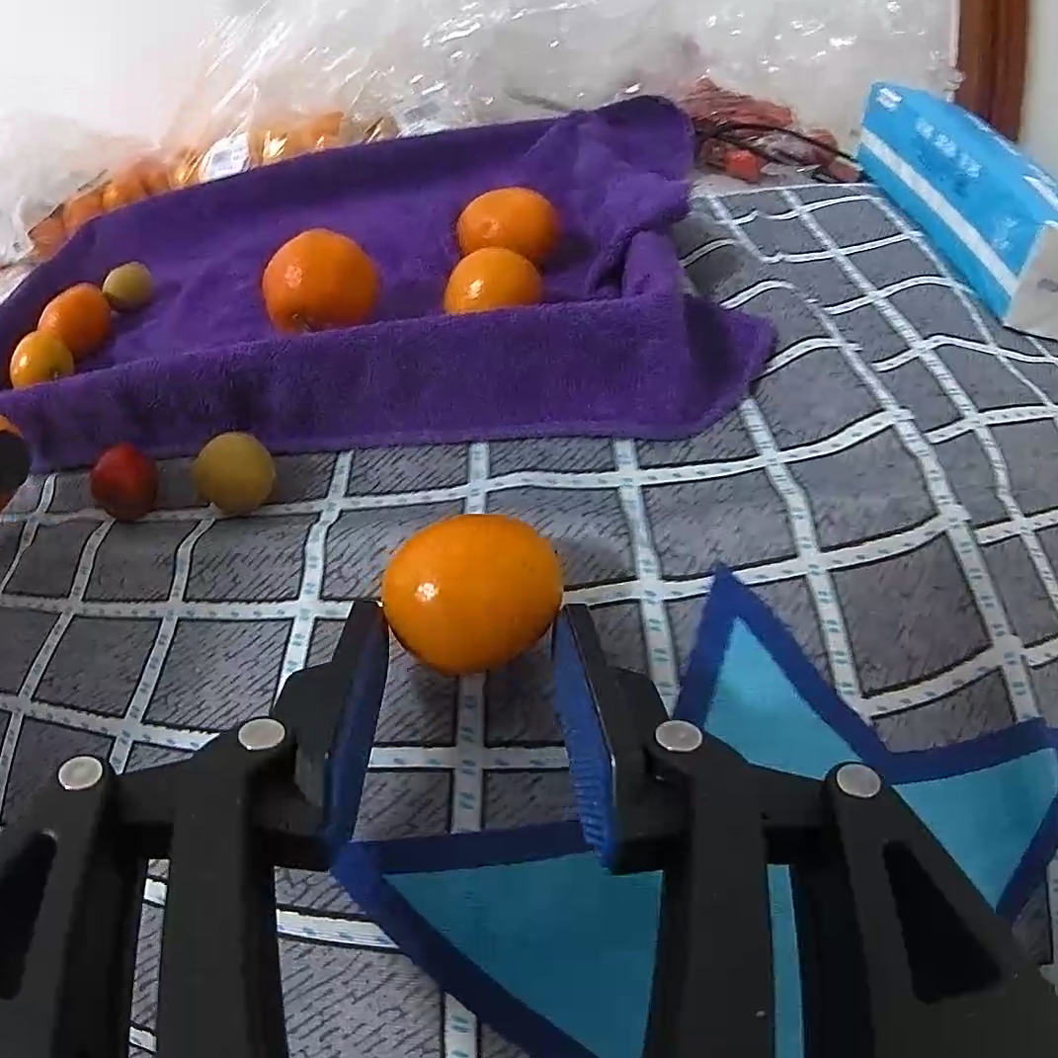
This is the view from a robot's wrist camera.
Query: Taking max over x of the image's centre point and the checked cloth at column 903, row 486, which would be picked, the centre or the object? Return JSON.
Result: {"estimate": "the object"}
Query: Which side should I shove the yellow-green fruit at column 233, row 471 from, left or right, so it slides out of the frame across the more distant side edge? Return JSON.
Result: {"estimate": "left"}
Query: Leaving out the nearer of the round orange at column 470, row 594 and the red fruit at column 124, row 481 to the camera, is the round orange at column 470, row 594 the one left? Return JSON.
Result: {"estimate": "no"}
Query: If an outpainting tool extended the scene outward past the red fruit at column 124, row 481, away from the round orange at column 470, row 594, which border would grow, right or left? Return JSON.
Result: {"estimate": "left"}
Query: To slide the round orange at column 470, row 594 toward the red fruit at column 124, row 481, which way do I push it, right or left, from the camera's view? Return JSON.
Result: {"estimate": "left"}
